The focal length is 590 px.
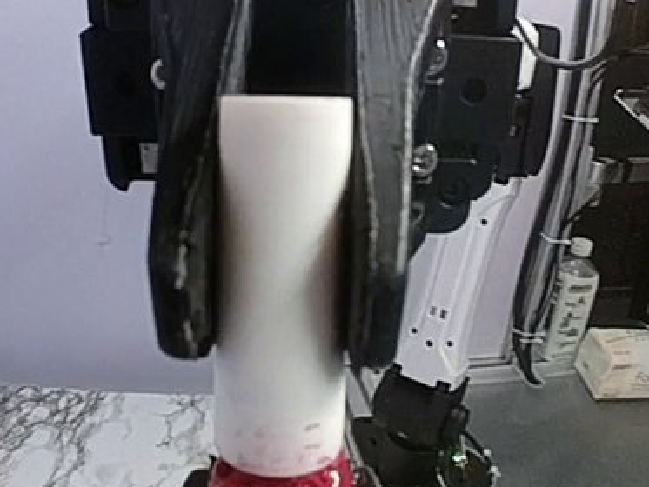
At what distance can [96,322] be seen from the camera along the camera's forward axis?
0.68 m

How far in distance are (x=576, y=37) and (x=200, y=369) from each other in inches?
25.17

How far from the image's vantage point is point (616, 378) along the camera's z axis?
73.3 cm

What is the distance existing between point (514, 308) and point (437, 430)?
354 millimetres

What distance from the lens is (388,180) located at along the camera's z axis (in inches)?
2.50

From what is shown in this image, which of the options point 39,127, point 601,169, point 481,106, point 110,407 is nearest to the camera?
point 481,106

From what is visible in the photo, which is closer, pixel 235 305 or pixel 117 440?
pixel 235 305

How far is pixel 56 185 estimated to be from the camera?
611 millimetres

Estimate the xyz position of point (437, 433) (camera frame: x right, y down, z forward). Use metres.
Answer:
(0.103, 0.172, 0.507)

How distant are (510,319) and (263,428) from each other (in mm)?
805

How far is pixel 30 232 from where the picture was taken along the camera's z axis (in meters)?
0.62

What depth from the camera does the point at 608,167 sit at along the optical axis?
2.407 feet

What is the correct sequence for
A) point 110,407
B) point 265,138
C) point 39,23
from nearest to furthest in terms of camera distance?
point 265,138, point 39,23, point 110,407

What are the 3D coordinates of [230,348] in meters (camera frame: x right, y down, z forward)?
(-0.010, 0.012, 0.065)

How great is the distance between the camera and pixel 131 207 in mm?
639

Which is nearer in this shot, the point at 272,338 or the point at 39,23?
the point at 272,338

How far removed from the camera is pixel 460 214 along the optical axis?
0.472ft

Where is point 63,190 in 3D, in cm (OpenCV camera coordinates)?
(-29.3, -5.6, 61.5)

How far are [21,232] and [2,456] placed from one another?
25.9 centimetres

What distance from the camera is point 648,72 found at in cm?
66.8

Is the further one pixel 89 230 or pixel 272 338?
pixel 89 230

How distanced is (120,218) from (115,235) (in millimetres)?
23
